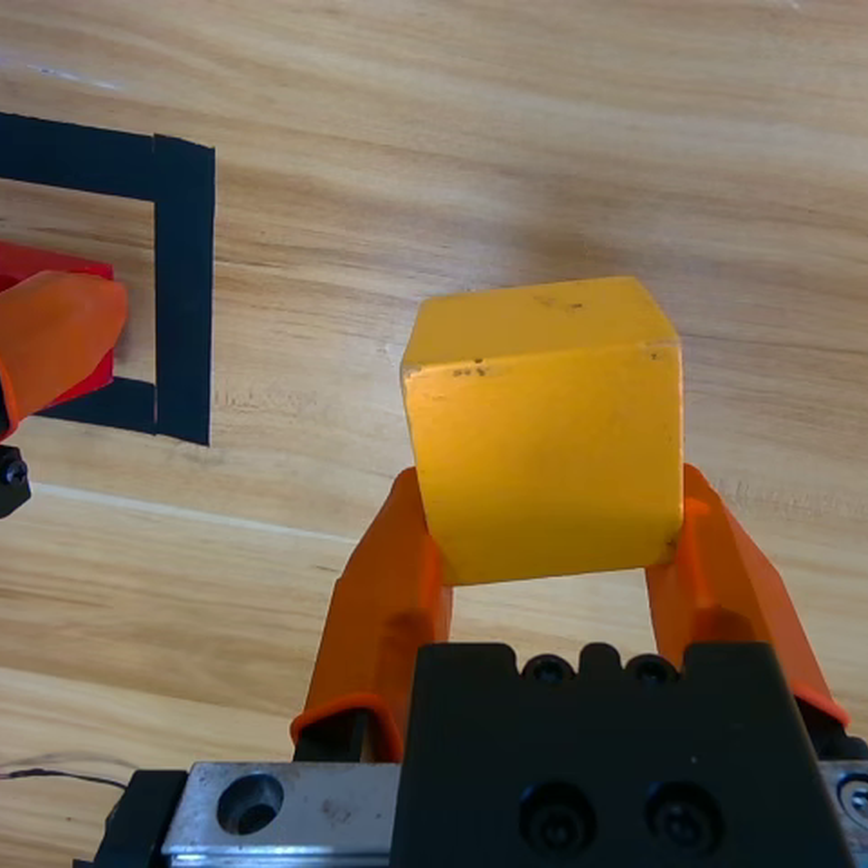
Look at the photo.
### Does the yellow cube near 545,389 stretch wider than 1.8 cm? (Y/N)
Y

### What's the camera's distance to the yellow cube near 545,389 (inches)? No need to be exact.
4

